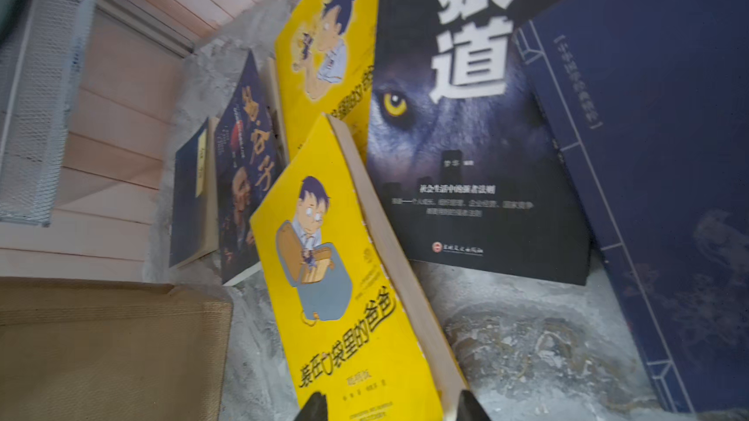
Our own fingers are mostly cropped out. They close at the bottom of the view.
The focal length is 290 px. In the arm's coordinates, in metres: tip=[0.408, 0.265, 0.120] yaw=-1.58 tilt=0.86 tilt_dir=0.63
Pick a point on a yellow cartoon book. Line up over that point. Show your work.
Yellow cartoon book: at (327, 37)
Going straight down, the gripper lands at: (494, 360)
Gap right in the picture ≈ -0.136 m
Gap up in the picture ≈ 0.269 m
Picture right, in the arm's axes = (cos(yaw), sin(yaw)) = (cos(-1.58), sin(-1.58)) = (-0.009, -1.000)
Picture up, in the arm's axes = (-sin(yaw), cos(yaw)) = (1.000, -0.009)
Move = gap right × picture right + gap up × picture up = -0.136 × (-0.009, -1.000) + 0.269 × (1.000, -0.009) = (0.270, 0.134) m
Target = tip + move = (0.408, 0.265) + (0.270, 0.134) = (0.678, 0.399) m
Distance to move = √(0.270² + 0.134²) = 0.301 m
Lined up before the move (within 0.02 m)? 0.301 ≥ 0.02, so no
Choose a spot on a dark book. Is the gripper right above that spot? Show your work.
Dark book: at (248, 164)
Going straight down, the gripper lands at: (494, 360)
Gap right in the picture ≈ -0.265 m
Gap up in the picture ≈ 0.180 m
Picture right, in the arm's axes = (cos(yaw), sin(yaw)) = (cos(-1.58), sin(-1.58)) = (-0.009, -1.000)
Picture up, in the arm's axes = (-sin(yaw), cos(yaw)) = (1.000, -0.009)
Move = gap right × picture right + gap up × picture up = -0.265 × (-0.009, -1.000) + 0.180 × (1.000, -0.009) = (0.182, 0.263) m
Target = tip + move = (0.408, 0.265) + (0.182, 0.263) = (0.590, 0.528) m
Distance to move = √(0.182² + 0.263²) = 0.320 m
Lined up (within 0.02 m)? 0.320 ≥ 0.02, so no
